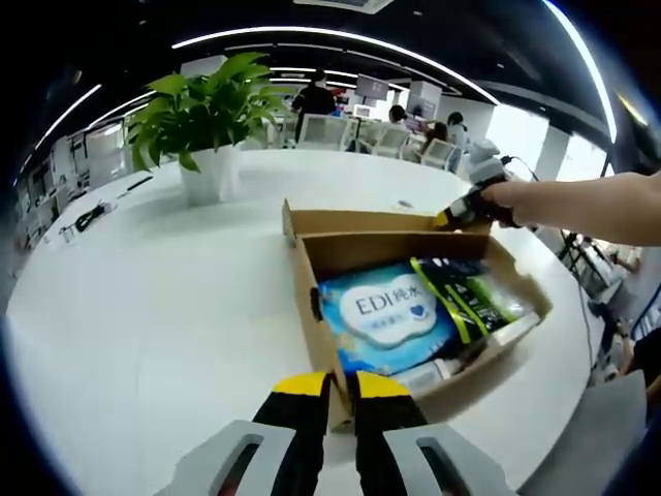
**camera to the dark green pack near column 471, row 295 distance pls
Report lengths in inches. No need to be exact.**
About 8 inches from the camera.

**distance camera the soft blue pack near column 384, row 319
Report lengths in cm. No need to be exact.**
The camera is 21 centimetres from the soft blue pack near column 384, row 319.

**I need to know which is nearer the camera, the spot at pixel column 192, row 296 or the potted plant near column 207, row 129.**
I'd say the spot at pixel column 192, row 296.

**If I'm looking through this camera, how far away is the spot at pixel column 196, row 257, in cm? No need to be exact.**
The camera is 28 centimetres from the spot at pixel column 196, row 257.

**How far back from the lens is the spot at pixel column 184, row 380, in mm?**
Looks like 153 millimetres.

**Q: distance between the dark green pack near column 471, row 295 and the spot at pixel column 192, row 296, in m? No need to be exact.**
Straight line: 0.33 metres.

